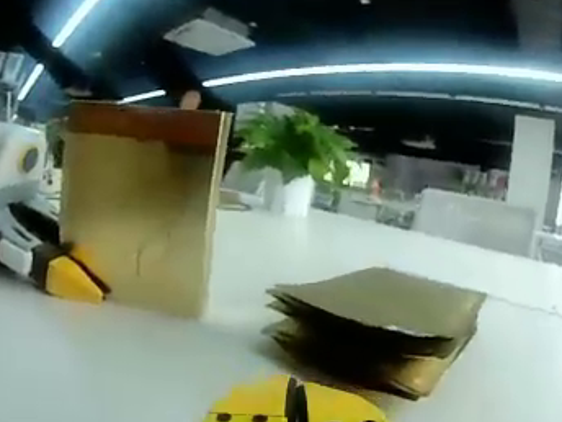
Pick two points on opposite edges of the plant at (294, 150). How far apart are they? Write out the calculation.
Actual size: about 20.8 cm
Edge pixels: (284, 182), (307, 112)
Size in pixels = sqrt((307 - 284)^2 + (182 - 112)^2) = 74 px
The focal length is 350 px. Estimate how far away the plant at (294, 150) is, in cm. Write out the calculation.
Depth = focal length * actual size / size in pixels = 350 * 20.8 / 74 = 98.4 cm
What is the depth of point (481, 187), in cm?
534.3
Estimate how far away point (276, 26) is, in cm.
374.2
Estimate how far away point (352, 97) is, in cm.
525.3
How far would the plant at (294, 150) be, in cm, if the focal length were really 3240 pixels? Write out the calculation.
Depth = focal length * actual size / size in pixels = 3240 * 20.8 / 74 = 910.7 cm
